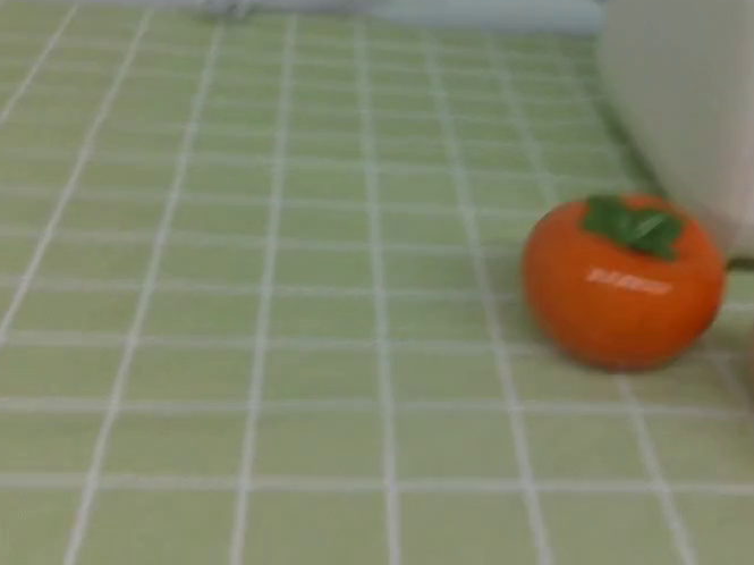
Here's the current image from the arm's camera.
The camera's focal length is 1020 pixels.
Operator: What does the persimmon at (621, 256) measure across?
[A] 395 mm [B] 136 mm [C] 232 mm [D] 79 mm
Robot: D
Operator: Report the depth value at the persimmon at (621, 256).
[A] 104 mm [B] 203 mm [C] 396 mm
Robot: C
